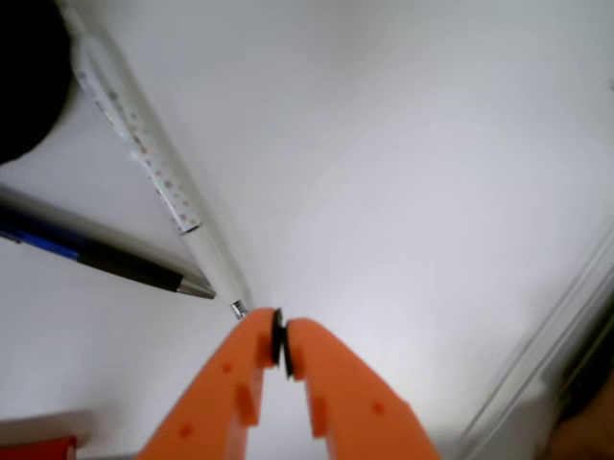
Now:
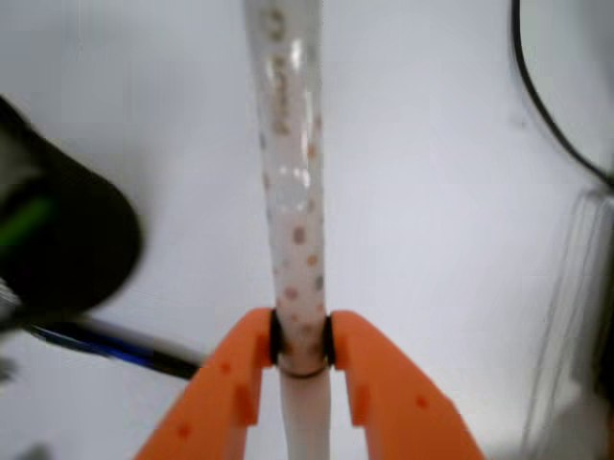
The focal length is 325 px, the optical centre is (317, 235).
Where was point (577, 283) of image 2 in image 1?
[587, 287]
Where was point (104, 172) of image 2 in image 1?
out of view
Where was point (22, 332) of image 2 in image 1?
out of view
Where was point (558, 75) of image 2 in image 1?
out of view
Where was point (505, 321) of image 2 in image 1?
[503, 310]
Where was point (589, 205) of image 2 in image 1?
out of view
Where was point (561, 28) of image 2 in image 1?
out of view
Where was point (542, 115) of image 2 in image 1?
out of view
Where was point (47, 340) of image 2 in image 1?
out of view
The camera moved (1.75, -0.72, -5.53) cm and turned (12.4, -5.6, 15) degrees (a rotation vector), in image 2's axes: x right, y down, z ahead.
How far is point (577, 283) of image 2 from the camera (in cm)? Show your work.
Match in image 1: (587, 287)
Lens distortion: small
Corrected for the turn = (587, 287) rotated by (-12.4, 5.6, -15) degrees = (672, 282)
Disparity in x = 672 - 577 = 95 px
Pixels from centre = 672 - 317 = 355 px
Depth = (focal length * move right - pixels from centre * move ahead) / disparity = (325 * 1.75 - 355 * (-5.53)) / 95 = (568.75 - (-1963.15)) / 95 = 2531.9 / 95 = 26.7 cm
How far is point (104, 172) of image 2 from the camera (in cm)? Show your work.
Match in image 1: out of view, so can't triangulate
Estimated depth ≈ 19.1 cm
